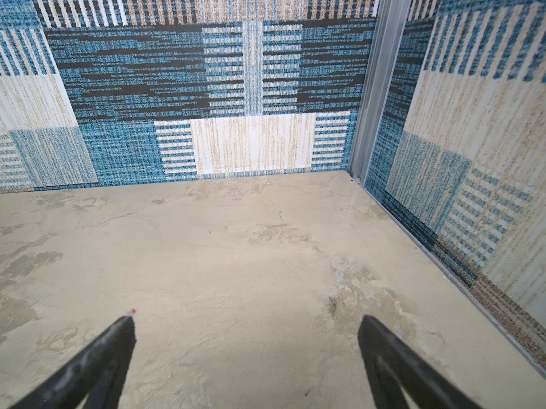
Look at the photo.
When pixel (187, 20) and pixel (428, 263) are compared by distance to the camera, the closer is pixel (428, 263).
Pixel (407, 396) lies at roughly 4.5 inches from the camera.
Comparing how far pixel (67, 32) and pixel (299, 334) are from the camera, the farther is pixel (67, 32).
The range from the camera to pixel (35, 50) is 13.2 inches.
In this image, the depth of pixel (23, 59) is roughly 13.2 inches.
